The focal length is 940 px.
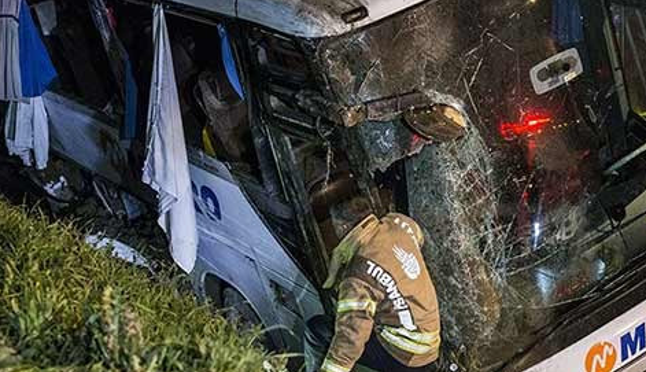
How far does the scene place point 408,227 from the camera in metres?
3.79

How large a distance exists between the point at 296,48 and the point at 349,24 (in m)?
0.25

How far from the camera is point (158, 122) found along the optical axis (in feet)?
15.7

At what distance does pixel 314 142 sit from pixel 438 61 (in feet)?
1.97

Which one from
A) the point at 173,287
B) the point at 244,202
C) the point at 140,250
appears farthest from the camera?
the point at 140,250

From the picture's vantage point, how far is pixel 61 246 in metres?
3.71

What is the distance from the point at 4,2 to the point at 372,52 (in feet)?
10.9

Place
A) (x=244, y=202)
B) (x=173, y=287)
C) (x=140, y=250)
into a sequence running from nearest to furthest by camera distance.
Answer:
(x=173, y=287), (x=244, y=202), (x=140, y=250)

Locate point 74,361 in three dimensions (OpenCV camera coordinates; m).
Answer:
(-0.72, 0.51, 2.69)

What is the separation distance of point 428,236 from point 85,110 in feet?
9.48

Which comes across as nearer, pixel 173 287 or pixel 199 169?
pixel 173 287

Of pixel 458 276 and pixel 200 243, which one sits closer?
pixel 458 276

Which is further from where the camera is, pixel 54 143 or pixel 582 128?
pixel 54 143

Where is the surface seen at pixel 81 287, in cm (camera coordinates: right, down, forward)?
(-86, 36, 330)

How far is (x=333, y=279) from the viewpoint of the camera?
4.00 meters

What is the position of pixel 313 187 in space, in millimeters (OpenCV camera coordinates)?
(-42, 6, 4075)

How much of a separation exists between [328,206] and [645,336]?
58.1 inches

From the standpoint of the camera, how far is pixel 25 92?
20.2 ft

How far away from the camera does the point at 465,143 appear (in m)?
3.81

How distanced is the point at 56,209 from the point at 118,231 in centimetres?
80

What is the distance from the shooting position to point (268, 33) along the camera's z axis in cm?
378

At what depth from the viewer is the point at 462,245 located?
12.7 feet

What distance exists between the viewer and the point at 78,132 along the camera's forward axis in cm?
608
